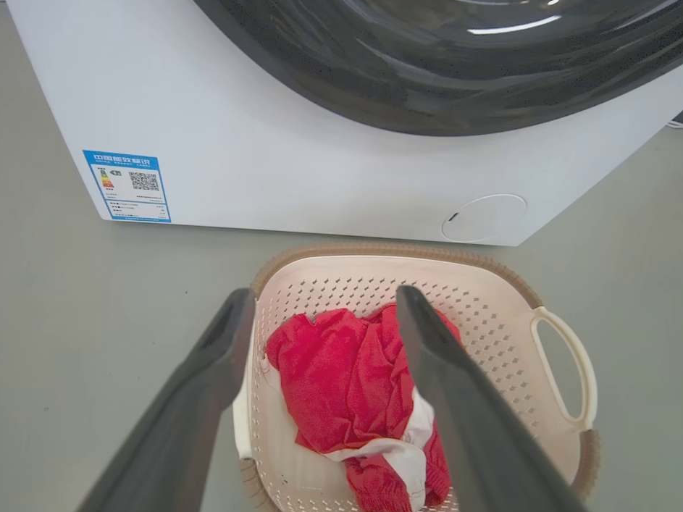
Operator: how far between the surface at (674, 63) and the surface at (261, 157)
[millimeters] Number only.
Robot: 401
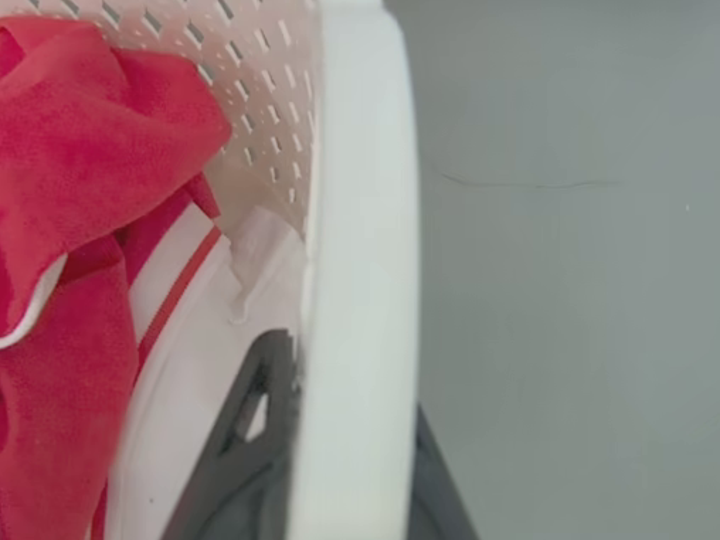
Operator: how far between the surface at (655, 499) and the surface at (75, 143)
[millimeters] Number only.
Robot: 192
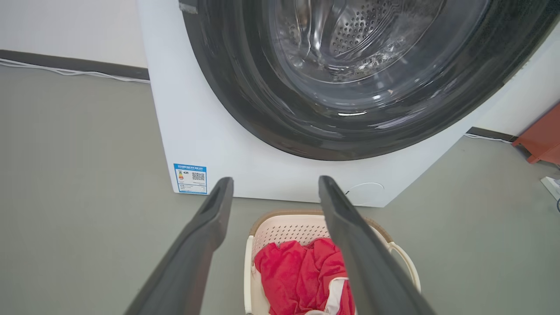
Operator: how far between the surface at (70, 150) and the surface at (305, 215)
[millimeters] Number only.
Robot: 719
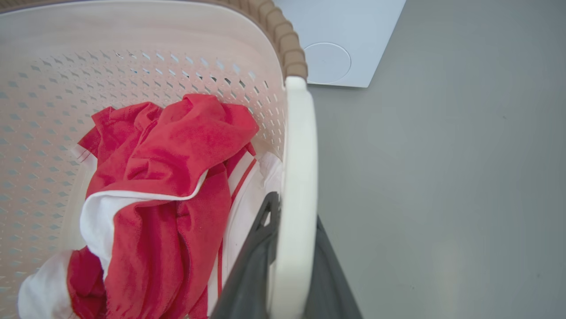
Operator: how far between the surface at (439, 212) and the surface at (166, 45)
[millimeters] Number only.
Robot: 348
